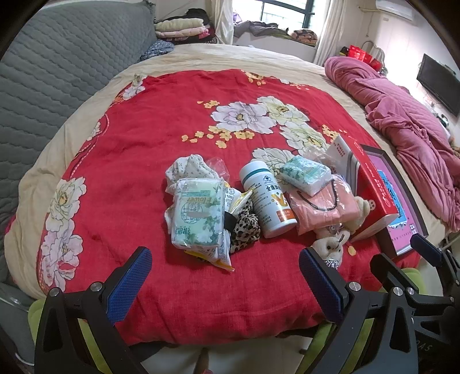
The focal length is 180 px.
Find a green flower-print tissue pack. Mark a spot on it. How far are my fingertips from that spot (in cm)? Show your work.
Where the fingertips would meet: at (226, 243), depth ~ 13.1 cm
Green flower-print tissue pack: at (197, 229), depth ~ 17.9 cm
Ahead = object depth - fingertip depth = 17.9 - 13.1 = 4.8 cm
Right of the fingertips ~ -3.0 cm
Down from the fingertips ~ -0.2 cm
Total distance = sqrt(ahead**2 + right**2 + down**2) = sqrt(4.8**2 + (-3.0)**2 + (-0.2)**2) = 5.7 cm
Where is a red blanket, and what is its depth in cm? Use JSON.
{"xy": [111, 200], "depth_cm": 23.8}
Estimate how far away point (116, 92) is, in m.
0.48
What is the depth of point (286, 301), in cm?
18.0
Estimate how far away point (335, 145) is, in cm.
27.9
